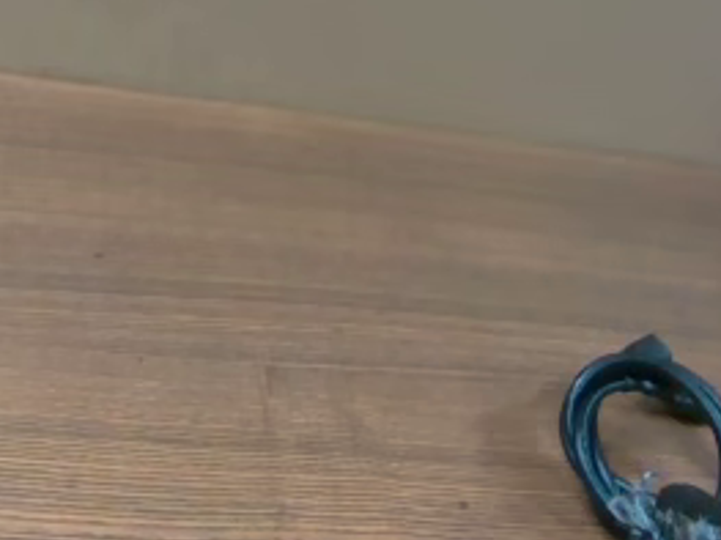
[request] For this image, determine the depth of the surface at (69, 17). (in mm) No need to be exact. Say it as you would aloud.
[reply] Five hundred sixty-two millimetres.
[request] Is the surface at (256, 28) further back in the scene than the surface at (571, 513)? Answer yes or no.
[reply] Yes.
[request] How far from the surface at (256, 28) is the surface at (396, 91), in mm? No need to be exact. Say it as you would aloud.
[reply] One hundred thirteen millimetres.
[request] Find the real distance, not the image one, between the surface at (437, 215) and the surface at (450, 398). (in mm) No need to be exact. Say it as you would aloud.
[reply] One hundred sixty-nine millimetres.
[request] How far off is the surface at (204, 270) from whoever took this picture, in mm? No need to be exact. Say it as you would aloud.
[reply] Four hundred thirty-nine millimetres.
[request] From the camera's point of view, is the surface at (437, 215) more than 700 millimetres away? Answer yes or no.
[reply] No.
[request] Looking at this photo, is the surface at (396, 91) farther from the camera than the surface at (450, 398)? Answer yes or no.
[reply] Yes.
